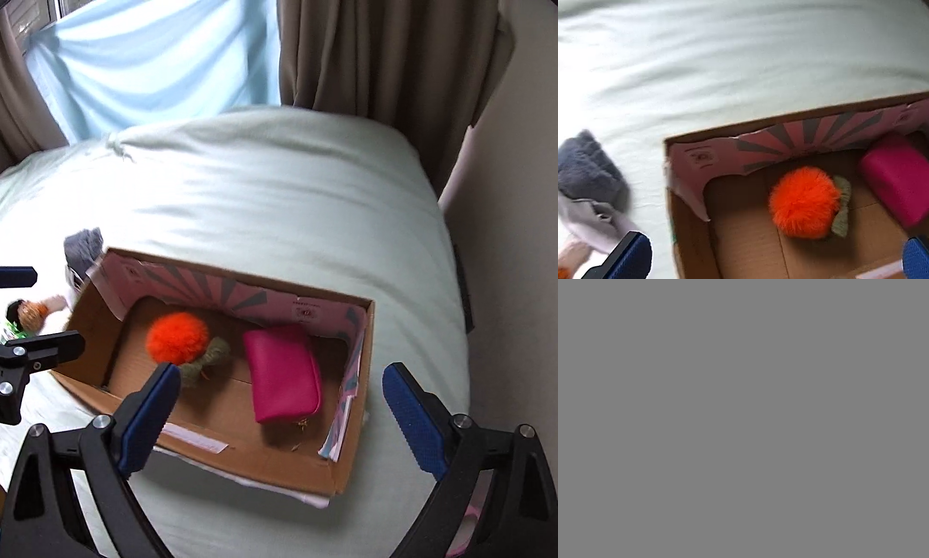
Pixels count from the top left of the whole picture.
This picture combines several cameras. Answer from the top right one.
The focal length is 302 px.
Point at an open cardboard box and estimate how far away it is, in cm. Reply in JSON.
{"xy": [700, 271], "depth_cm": 21.9}
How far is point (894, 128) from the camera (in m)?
0.29
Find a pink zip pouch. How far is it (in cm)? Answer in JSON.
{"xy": [902, 181], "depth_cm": 26.9}
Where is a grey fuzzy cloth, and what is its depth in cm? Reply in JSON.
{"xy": [588, 169], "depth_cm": 25.2}
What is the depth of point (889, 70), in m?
0.37
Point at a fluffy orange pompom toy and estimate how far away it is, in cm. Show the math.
Location: (803, 203)
Opposite edges: (799, 238), (808, 166)
Apparent size = sqrt((808 - 799)^2 + (238 - 166)^2) = 73 px
True size ≈ 6.5 cm
Depth = focal length * true size / apparent size = 302 * 6.5 / 73 = 26.9 cm
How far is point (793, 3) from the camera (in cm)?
40.7
